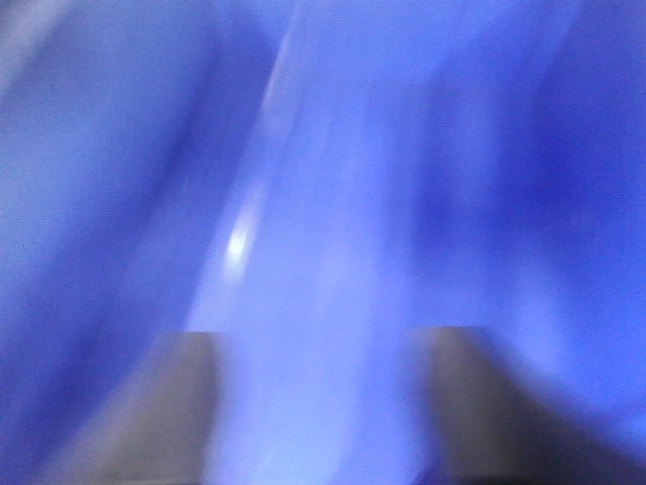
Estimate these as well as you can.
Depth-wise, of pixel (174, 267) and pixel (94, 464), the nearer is pixel (94, 464).
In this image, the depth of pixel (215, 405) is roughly 10.1 cm.
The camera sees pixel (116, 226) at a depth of 34.7 cm.
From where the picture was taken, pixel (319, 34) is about 46.7 cm away.
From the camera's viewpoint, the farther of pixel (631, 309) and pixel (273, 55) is pixel (273, 55).
